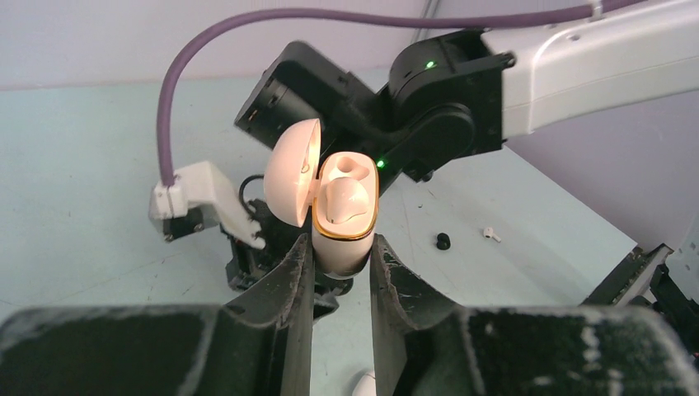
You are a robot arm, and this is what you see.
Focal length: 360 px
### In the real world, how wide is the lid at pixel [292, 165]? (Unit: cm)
roughly 1.6 cm

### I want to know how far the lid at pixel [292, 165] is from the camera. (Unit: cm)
roughly 11.6 cm

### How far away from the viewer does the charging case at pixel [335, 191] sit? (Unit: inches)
roughly 4.6 in

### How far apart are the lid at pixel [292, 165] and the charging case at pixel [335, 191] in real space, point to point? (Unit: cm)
roughly 1.7 cm

